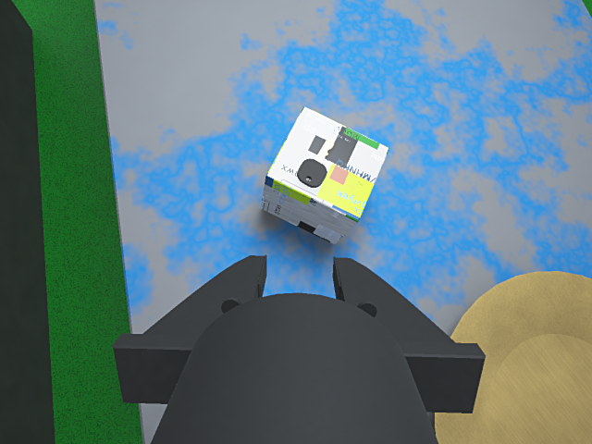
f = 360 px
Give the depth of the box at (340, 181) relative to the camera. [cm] About 26.2 centimetres
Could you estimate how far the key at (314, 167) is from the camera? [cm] About 25.8 centimetres
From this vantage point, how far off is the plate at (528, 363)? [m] About 0.311 metres
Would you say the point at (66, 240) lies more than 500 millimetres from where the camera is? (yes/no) Yes
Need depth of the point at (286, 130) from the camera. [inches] About 13.7 inches
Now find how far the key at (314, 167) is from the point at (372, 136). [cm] About 12.9 centimetres
